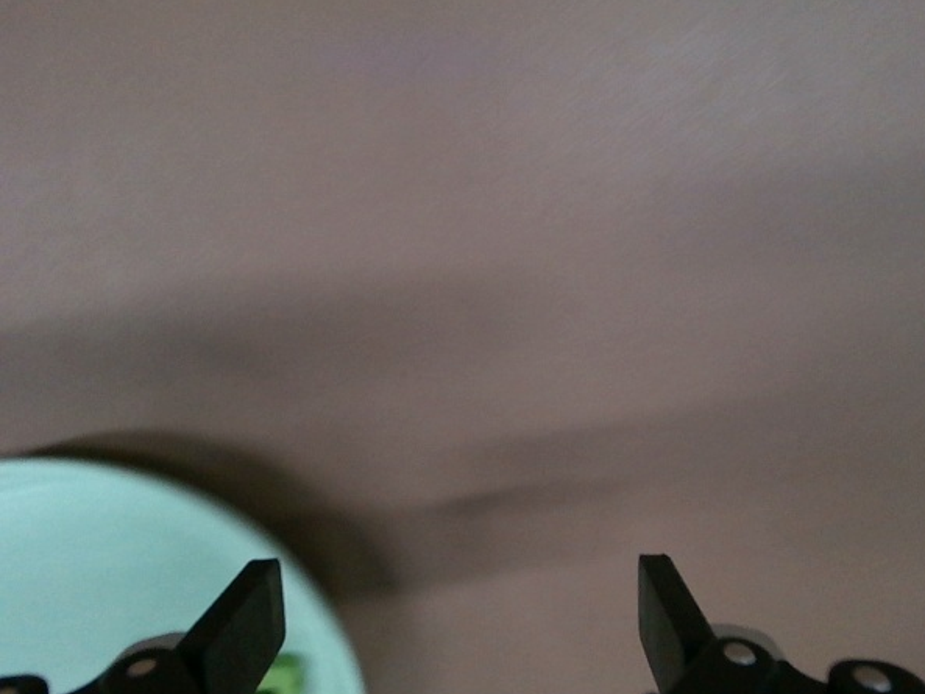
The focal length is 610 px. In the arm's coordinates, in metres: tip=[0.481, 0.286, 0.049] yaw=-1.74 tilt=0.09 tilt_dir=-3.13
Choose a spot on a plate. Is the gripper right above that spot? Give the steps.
Plate: at (108, 577)
Where the gripper would land: (468, 476)
Gap right in the image ≈ -0.130 m
Gap up in the image ≈ -0.031 m
Image right, in the arm's axes = (cos(yaw), sin(yaw)) = (cos(-1.74), sin(-1.74)) = (-0.168, -0.986)
Image up, in the arm's axes = (-sin(yaw), cos(yaw)) = (0.986, -0.168)
Move = gap right * image right + gap up * image up = -0.130 * (-0.168, -0.986) + (-0.031) * (0.986, -0.168) = (-0.009, 0.133) m
Target = tip + move = (0.481, 0.286) + (-0.009, 0.133) = (0.472, 0.419) m
Distance to move = sqrt((-0.009)^2 + 0.133^2) = 0.133 m
Lined up (within 0.02 m)? 0.133 >= 0.02, so no
